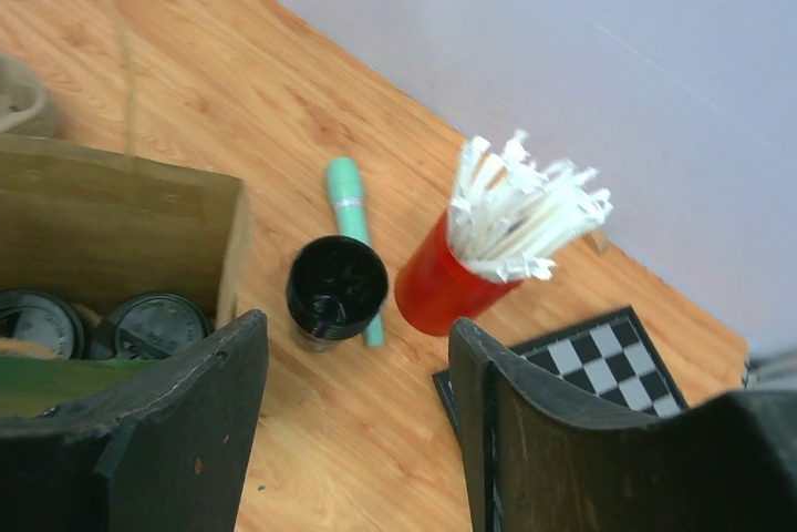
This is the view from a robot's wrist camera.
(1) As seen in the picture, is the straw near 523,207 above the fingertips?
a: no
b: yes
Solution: b
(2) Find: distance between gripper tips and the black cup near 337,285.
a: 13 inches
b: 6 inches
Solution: a
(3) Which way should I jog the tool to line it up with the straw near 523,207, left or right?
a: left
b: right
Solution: b
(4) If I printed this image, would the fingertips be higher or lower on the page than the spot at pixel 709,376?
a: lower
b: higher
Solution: b
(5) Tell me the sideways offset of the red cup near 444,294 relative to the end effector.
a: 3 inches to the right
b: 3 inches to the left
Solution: a
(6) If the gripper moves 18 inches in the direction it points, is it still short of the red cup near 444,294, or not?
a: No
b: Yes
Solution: a
